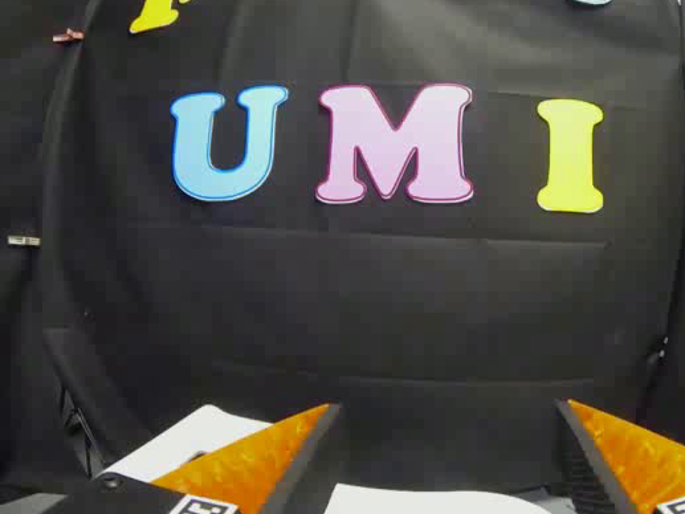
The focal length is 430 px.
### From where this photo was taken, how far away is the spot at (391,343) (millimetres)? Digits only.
1053

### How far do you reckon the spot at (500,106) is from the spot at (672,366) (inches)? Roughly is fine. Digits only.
38

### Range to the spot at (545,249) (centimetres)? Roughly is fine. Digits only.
95

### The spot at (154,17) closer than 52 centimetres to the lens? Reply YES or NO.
NO.

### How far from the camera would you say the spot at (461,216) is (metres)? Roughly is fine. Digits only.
0.98

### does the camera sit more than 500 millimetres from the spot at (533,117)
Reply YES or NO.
YES.

